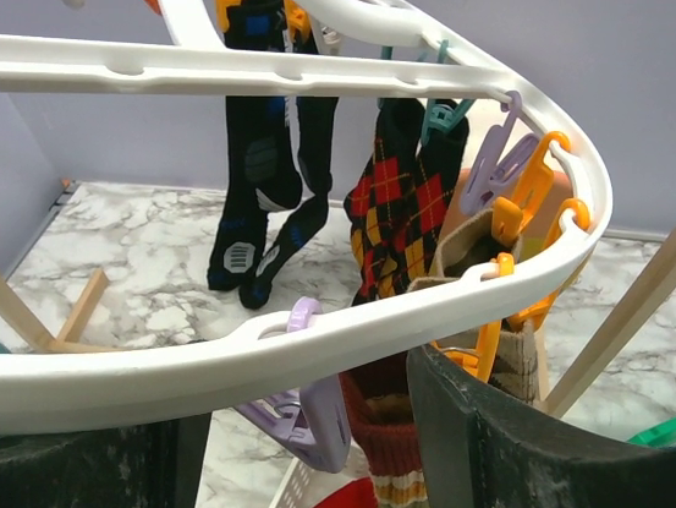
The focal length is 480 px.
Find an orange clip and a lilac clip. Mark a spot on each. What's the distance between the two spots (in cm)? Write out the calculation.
Orange clip: at (512, 214), depth: about 24.0 cm
Lilac clip: at (308, 421), depth: about 12.5 cm
Difference in the image plane: about 12.2 cm
Depth difference = 24.0 - 12.5 = 11.5 cm
Straight-line distance = sqrt(difference in the image plane^2 + depth difference^2) = sqrt(12.2^2 + 11.5^2) = 16.8 cm
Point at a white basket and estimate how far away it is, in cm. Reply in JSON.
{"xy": [306, 486], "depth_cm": 48.6}
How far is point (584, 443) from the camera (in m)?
0.069
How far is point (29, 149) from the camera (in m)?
0.780
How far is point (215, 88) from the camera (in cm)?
17.6
